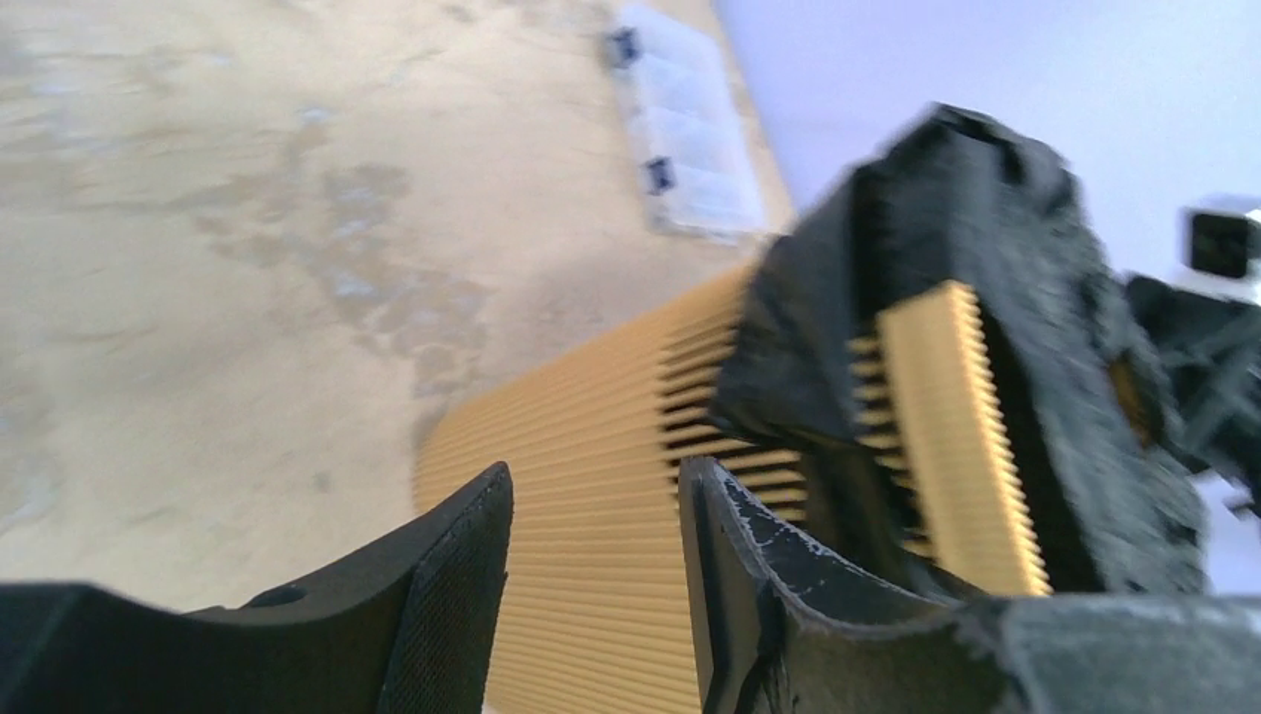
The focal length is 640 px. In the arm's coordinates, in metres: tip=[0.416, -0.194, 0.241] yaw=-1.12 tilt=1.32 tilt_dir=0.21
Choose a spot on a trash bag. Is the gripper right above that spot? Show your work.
Trash bag: pixel (956, 208)
Going straight down, the gripper lands at: (296, 543)
Gap right in the image ≈ 0.055 m
Gap up in the image ≈ 0.063 m
Image right, in the arm's axes = (cos(yaw), sin(yaw)) = (cos(-1.12), sin(-1.12)) = (0.436, -0.900)
Image up, in the arm's axes = (-sin(yaw), cos(yaw)) = (0.900, 0.436)
Move = gap right * image right + gap up * image up = 0.055 * (0.436, -0.900) + 0.063 * (0.900, 0.436) = (0.081, -0.022) m
Target = tip + move = (0.416, -0.194) + (0.081, -0.022) = (0.497, -0.216) m
Length of the move = sqrt(0.081^2 + (-0.022)^2) = 0.084 m
Lined up (within 0.02 m)? 0.084 >= 0.02, so no
